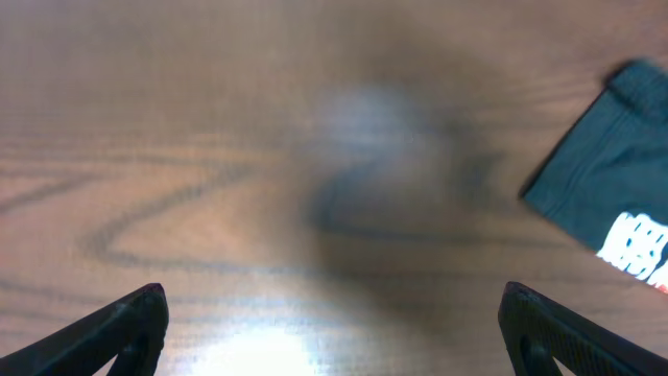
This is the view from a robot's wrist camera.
how far the spot at pixel (198, 323) from the spot at pixel (129, 40)
Use millimeters. 208 millimeters
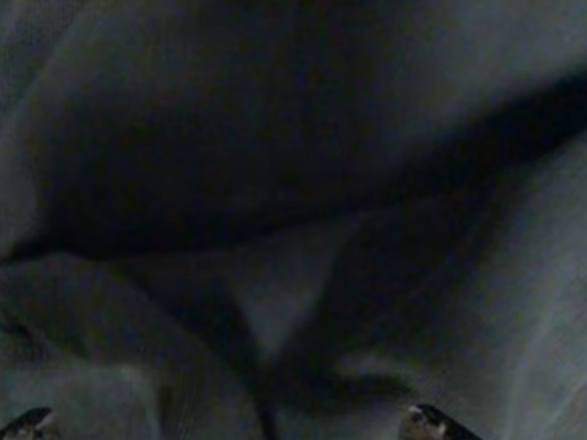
how far the spot at pixel (321, 42) from the spot at pixel (198, 248)
Use millimeters. 63 millimeters
